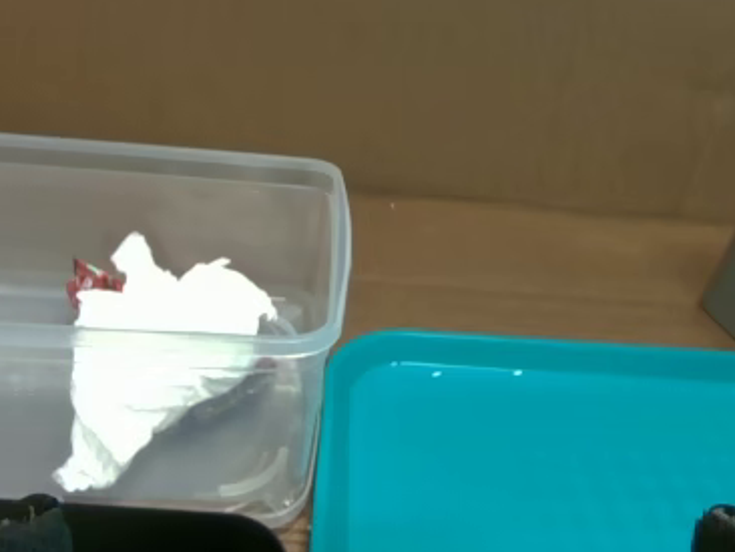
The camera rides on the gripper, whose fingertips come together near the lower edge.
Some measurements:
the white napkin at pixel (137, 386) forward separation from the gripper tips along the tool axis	17.4 cm.
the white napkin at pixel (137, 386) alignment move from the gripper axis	Left: 11.0 cm, down: 9.0 cm.
